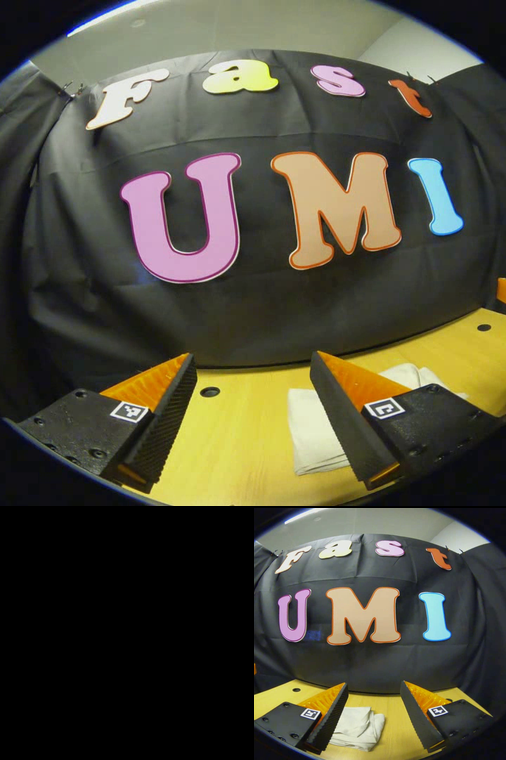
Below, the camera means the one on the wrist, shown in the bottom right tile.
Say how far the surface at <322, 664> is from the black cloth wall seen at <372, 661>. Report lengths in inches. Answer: Around 10.7 inches, point to point.
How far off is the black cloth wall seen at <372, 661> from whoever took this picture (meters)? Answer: Maybe 0.520 meters.
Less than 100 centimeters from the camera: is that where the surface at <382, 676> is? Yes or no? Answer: yes
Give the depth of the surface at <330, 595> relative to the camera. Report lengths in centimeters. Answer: 48.1 centimeters from the camera.
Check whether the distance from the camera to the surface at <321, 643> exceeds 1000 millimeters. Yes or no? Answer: no
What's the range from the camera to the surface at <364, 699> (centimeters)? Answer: Somewhere near 49.1 centimeters.
